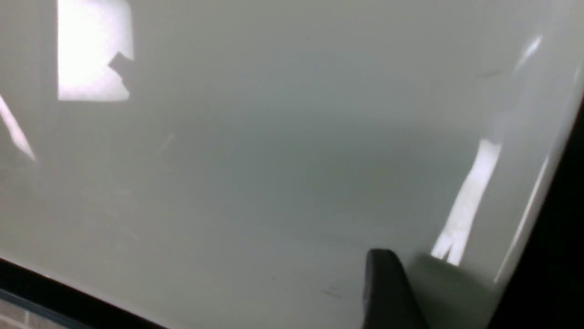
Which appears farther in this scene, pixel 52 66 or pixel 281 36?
pixel 52 66

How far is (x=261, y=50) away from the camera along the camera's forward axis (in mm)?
139

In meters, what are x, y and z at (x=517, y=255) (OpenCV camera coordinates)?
(0.066, 0.025, 0.126)

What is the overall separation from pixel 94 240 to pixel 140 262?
0.96 inches

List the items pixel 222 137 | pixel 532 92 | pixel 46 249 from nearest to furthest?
pixel 532 92 < pixel 222 137 < pixel 46 249

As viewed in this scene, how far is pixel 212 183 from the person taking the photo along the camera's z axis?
6.08 inches

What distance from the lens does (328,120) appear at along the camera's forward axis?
0.445 ft

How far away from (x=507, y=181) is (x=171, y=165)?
0.383ft

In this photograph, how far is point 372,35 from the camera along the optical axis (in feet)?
0.414

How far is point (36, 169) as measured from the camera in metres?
0.183

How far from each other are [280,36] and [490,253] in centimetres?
9.6

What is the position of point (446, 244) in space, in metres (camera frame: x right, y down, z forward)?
(0.046, 0.023, 0.131)

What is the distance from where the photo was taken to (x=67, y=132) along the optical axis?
0.173 metres

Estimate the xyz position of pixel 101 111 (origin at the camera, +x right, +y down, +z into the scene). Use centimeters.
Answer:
(-7.9, -2.4, 16.6)

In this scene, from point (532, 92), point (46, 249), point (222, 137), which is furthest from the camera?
point (46, 249)

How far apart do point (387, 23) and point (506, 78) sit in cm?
3.8

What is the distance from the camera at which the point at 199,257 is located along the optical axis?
16.2cm

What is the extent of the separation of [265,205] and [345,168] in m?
0.033

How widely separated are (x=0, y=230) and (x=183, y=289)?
0.331 ft

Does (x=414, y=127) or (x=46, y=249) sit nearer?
(x=414, y=127)

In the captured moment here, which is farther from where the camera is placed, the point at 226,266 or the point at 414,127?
the point at 226,266

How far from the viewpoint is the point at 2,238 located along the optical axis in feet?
0.648

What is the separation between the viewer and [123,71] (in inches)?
6.24
